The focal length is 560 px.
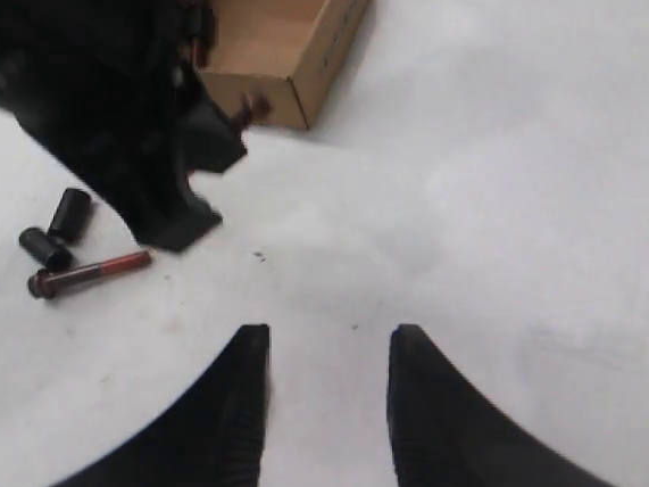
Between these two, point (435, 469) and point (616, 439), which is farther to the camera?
point (616, 439)

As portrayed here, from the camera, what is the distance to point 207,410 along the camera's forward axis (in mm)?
83

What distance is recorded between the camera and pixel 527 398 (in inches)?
11.36

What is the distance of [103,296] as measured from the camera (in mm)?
364

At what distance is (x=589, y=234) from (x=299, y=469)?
210 mm

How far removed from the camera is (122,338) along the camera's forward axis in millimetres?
346

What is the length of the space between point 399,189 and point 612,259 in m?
0.132

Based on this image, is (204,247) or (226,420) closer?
(226,420)

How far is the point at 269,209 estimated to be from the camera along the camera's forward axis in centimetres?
37.9

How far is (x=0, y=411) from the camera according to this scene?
1.096 ft

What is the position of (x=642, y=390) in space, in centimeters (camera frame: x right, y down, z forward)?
(15.8, 7.3, 28.2)

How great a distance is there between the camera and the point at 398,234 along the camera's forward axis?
13.86 inches

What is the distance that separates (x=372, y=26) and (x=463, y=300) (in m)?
0.257

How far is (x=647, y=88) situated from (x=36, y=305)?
0.433 m

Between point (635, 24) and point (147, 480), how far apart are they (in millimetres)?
471

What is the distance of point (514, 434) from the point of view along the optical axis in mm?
76

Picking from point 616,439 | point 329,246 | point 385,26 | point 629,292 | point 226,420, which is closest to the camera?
point 226,420

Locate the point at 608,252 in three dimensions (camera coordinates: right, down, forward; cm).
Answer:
(16.3, 0.5, 32.3)

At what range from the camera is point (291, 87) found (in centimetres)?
36.5

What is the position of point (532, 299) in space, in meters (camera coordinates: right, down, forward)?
(0.117, 0.031, 0.316)

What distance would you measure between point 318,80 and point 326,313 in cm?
17.4

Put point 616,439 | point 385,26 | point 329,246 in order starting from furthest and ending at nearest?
point 385,26 → point 329,246 → point 616,439

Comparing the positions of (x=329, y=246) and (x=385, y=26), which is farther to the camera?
(x=385, y=26)
